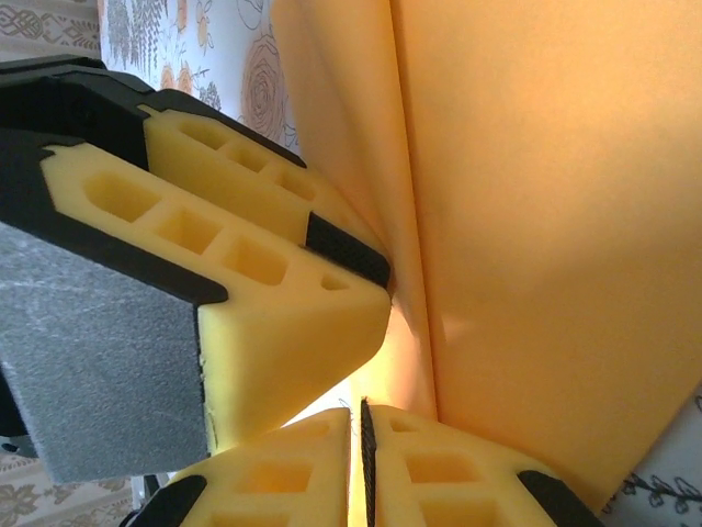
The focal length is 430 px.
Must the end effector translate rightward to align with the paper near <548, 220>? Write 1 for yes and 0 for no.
1
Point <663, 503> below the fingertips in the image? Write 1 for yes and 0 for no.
1
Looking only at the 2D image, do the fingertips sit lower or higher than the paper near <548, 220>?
lower
